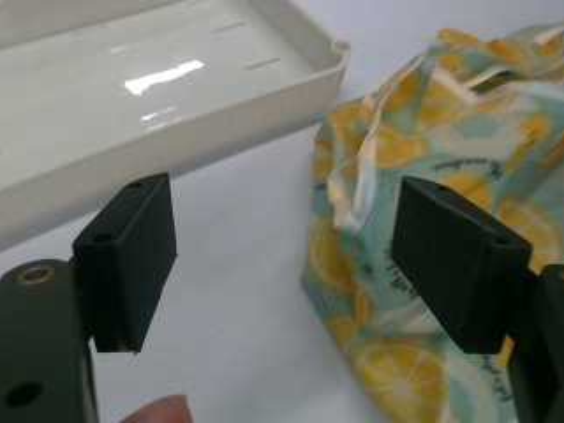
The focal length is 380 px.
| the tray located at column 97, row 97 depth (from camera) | 29.5cm |
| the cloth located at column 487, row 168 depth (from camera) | 16.0cm |
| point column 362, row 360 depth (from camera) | 19.0cm |
